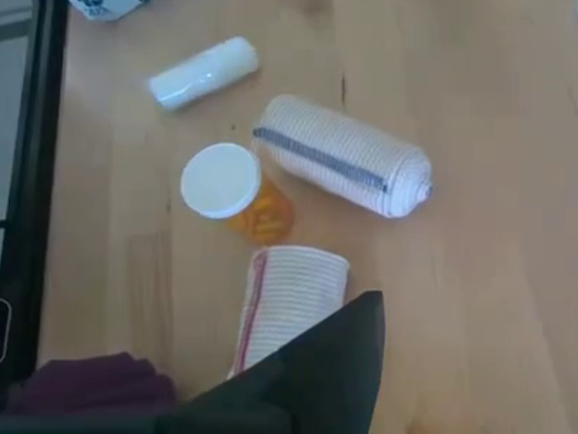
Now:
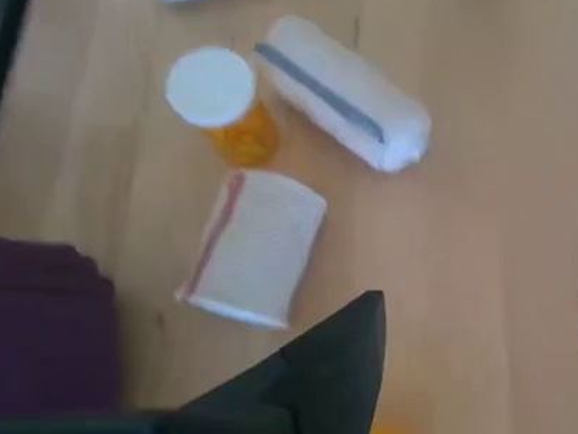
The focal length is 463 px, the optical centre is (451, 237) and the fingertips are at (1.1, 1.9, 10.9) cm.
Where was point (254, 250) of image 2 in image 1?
[288, 321]
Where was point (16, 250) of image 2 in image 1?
[77, 366]
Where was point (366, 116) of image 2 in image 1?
[366, 171]
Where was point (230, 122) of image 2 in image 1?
[245, 207]
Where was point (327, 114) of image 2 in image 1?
[331, 178]
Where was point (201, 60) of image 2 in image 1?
[207, 158]
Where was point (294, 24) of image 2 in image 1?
[285, 103]
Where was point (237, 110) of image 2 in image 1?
[249, 195]
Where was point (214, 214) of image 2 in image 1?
[247, 296]
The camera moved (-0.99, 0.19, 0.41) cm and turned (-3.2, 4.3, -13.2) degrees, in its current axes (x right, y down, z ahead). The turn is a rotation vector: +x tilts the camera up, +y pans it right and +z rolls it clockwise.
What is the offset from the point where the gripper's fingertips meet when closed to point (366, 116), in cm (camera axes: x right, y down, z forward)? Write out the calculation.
Same point in image 1: (366, 171)
Lens distortion: small
Corrected for the turn = (366, 171) rotated by (3.2, -4.3, 13.2) degrees = (350, 121)
Parallax in x = 350 - 366 = -16 px
Pixels from centre = 350 - 451 = -101 px
Depth = (focal length * move right - pixels from centre * move ahead) / parallax = (463 * (-0.99) - (-101) * 0.41) / (-16) = (-458.37 - (-41.41)) / (-16) = -416.96 / (-16) = 26.1 cm
Right of the camera = (x - centre x) * depth / focal length = (366 - 451) * 26.1 / 463 = -4.8 cm
Down from the camera = (y - centre y) * depth / focal length = (116 - 237) * 26.1 / 463 = -6.8 cm
From the fingertips = (right, down, depth) - fingertips = (-4.8, -6.8, 26.1) - (1.1, 1.9, 10.9) = (-5.9, -8.7, 15.2) cm
Would closing now pinch that exact spot? no
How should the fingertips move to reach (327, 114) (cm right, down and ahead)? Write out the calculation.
Same point in image 1: (331, 178)
Lens distortion: small
Corrected for the turn = (331, 178) rotated by (3.2, -4.3, 13.2) degrees = (312, 119)
Parallax in x = 312 - 327 = -15 px
Pixels from centre = 312 - 451 = -139 px
Depth = (focal length * move right - pixels from centre * move ahead) / parallax = (463 * (-0.99) - (-139) * 0.41) / (-15) = (-458.37 - (-56.99)) / (-15) = -401.38 / (-15) = 26.8 cm
Right of the camera = (x - centre x) * depth / focal length = (327 - 451) * 26.8 / 463 = -7.2 cm
Down from the camera = (y - centre y) * depth / focal length = (114 - 237) * 26.8 / 463 = -7.1 cm
From the fingertips = (right, down, depth) - fingertips = (-7.2, -7.1, 26.8) - (1.1, 1.9, 10.9) = (-8.3, -9.0, 15.9) cm
Would closing now pinch that exact spot? no
